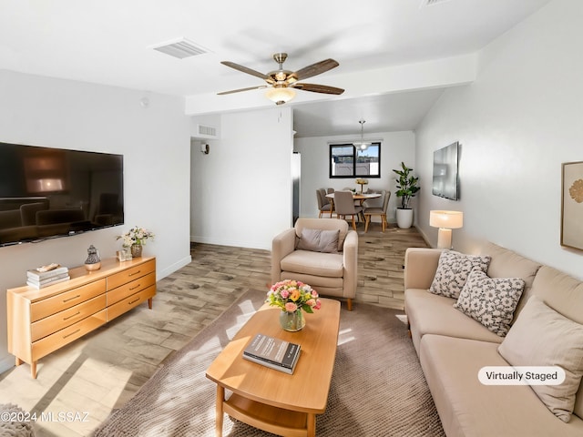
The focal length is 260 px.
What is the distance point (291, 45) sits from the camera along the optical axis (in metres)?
2.36

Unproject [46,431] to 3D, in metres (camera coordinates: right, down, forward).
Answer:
(-1.38, 1.21, 1.48)

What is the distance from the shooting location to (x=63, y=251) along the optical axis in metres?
2.42

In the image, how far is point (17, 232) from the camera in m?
1.94

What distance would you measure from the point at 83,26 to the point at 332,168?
23.0 ft

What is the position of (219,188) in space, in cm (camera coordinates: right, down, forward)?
(-149, -63, 541)

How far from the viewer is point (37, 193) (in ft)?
6.71

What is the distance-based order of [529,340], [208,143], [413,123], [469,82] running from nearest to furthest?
1. [529,340]
2. [469,82]
3. [208,143]
4. [413,123]

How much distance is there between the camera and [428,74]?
2.88 meters

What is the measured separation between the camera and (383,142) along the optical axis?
7.75 meters

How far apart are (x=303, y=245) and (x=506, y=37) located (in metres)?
2.77

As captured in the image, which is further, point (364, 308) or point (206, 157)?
point (206, 157)

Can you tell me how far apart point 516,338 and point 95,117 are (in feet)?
12.5

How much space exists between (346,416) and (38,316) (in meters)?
2.19

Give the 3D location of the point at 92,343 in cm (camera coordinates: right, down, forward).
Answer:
(-170, 107, 224)

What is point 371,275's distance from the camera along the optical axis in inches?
150

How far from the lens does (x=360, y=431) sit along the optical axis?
145 centimetres

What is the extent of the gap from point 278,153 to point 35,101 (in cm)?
336

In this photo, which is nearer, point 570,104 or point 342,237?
point 570,104

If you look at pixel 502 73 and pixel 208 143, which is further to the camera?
pixel 208 143

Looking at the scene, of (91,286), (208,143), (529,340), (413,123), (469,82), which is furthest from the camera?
(413,123)

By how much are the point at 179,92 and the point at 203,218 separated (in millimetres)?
2690

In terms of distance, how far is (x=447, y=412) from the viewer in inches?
47.2
